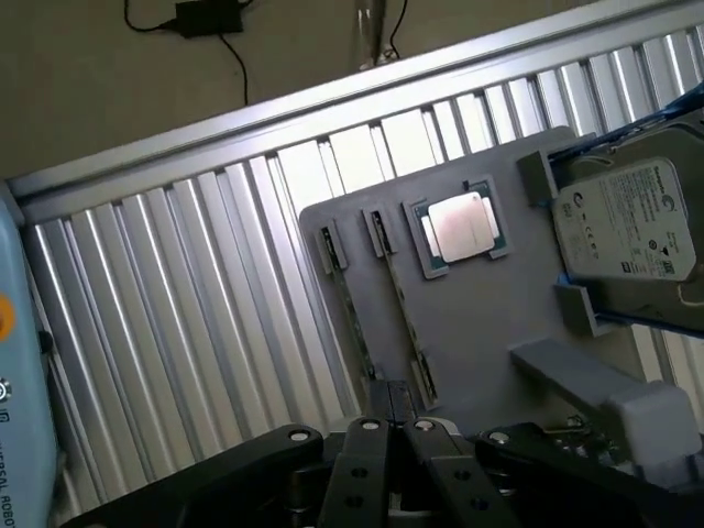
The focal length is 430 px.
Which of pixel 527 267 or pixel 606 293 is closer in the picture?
pixel 606 293

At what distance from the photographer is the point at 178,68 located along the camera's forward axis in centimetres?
118.6

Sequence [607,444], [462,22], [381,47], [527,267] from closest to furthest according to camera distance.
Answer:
1. [607,444]
2. [527,267]
3. [381,47]
4. [462,22]

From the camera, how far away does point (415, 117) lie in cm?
31.7

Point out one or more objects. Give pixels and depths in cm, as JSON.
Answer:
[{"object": "grey holder", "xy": [484, 319], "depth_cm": 31.3}]

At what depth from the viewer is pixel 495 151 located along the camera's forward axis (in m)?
0.309

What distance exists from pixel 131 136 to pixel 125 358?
1.070 metres

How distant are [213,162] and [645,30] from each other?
1.092 feet

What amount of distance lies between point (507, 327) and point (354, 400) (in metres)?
0.125

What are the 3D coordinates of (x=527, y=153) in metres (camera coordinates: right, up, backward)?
(0.126, 0.083, -0.309)

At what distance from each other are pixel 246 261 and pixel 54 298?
148mm

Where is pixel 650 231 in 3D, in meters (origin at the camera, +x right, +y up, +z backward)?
(0.149, 0.019, -0.213)

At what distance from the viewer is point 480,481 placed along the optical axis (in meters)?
0.081

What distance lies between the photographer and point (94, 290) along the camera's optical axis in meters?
0.324

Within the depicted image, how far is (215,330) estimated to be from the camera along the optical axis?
0.326 m

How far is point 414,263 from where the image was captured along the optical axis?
31.1cm

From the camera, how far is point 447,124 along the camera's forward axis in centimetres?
31.7

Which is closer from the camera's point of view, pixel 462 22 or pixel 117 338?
pixel 117 338
